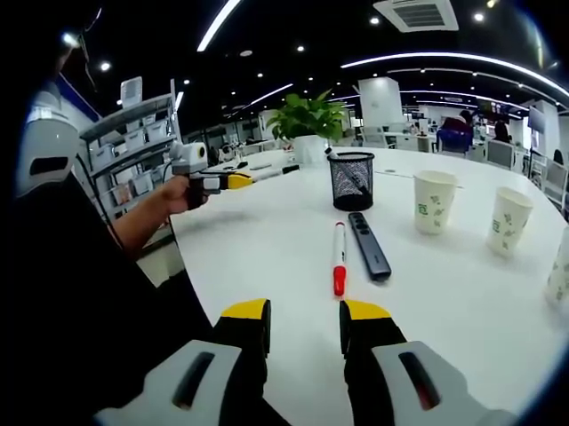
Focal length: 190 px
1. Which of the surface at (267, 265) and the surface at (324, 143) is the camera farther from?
the surface at (324, 143)
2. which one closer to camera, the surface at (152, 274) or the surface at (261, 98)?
the surface at (152, 274)
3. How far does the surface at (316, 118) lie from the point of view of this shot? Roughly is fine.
0.68 m
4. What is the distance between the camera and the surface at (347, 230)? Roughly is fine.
0.28 m
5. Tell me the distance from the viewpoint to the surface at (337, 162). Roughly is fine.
0.31 m
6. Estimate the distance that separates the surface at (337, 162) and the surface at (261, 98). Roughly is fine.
6.16 m
